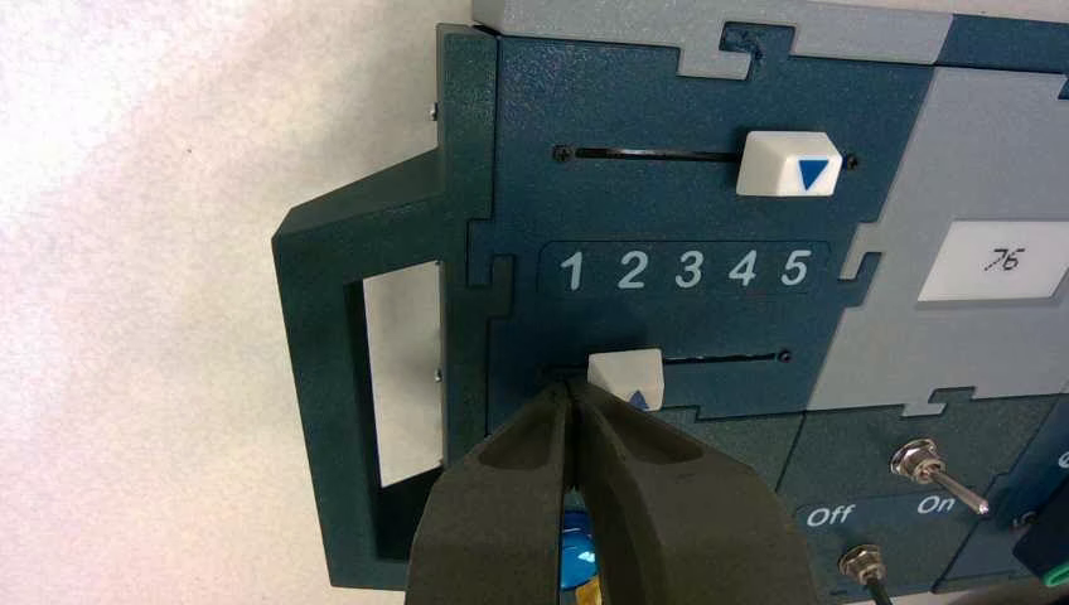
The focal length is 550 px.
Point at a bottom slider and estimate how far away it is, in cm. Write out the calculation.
Location: (625, 376)
Opposite edges: (588, 380), (663, 380)
Size in the image = 663 - 588 = 75 px
Real size ~ 1.9 cm
Depth = focal length * real size / size in the image = 550 * 1.9 / 75 = 13.9 cm
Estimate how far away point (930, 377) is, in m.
0.173
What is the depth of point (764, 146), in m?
0.114
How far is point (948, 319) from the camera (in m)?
0.163
